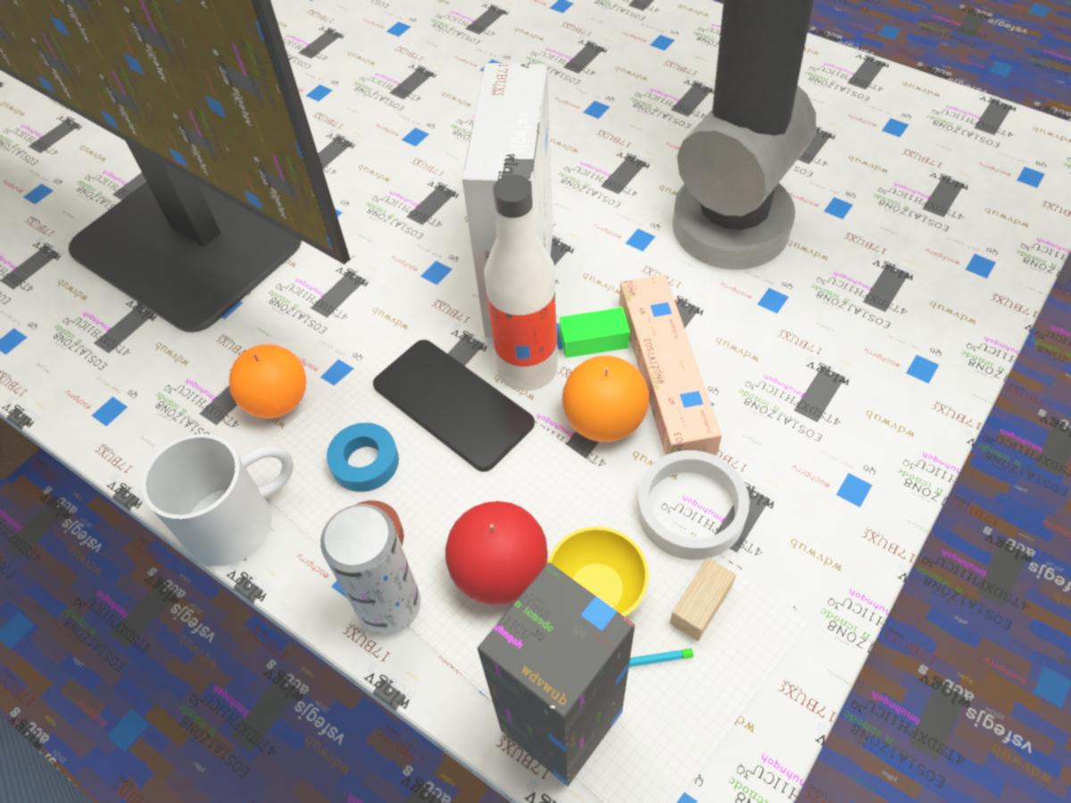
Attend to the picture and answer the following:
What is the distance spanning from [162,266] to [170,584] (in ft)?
2.962

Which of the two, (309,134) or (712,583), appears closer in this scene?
(309,134)

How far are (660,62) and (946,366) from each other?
1.764 ft

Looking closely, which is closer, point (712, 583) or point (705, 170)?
point (712, 583)

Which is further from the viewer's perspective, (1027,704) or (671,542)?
(1027,704)

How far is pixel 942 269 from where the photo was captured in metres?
0.924

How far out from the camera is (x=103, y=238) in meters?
0.986

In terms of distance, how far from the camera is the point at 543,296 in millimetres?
759

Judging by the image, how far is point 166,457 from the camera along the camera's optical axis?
73.6cm

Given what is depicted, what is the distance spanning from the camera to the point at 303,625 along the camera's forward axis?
0.740 meters

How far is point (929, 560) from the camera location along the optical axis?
1631 mm

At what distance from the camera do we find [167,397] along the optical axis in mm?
875

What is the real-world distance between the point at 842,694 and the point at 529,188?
45.7 centimetres

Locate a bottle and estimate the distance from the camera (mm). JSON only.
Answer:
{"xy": [520, 291], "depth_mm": 744}

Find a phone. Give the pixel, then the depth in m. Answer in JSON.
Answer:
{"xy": [454, 404], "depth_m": 0.844}

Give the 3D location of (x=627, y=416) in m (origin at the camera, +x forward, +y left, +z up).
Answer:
(0.778, -0.080, -0.013)

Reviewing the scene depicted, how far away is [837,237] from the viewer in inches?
37.61

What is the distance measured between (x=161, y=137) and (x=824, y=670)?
0.727m

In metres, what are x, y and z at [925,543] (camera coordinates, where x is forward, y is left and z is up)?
(1.650, -0.718, -0.262)
